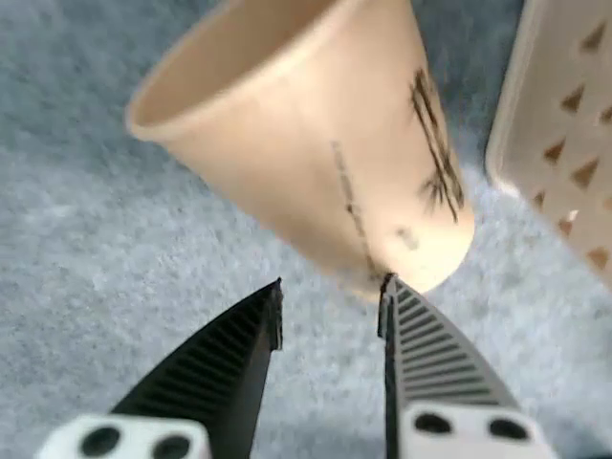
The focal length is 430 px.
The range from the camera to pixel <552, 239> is 0.176 m.
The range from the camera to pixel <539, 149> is 0.133 m.
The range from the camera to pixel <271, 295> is 0.126 m.
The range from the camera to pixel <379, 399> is 0.229 m.
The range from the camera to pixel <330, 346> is 0.208 m.
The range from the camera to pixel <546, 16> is 0.129 m.
